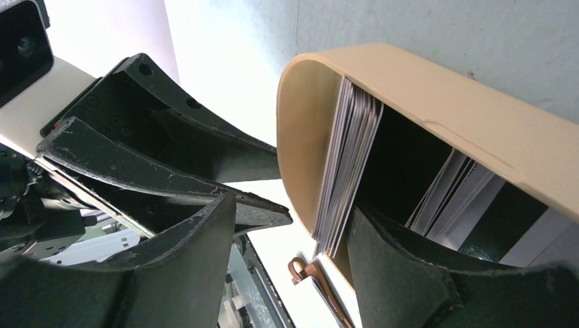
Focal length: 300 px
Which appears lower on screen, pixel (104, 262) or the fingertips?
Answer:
Pixel (104, 262) is lower in the photo.
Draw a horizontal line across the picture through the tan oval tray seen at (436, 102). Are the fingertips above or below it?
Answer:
In the picture, the fingertips are below the tan oval tray seen at (436, 102).
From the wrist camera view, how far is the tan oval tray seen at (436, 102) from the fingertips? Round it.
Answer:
Looks like 0.08 m.
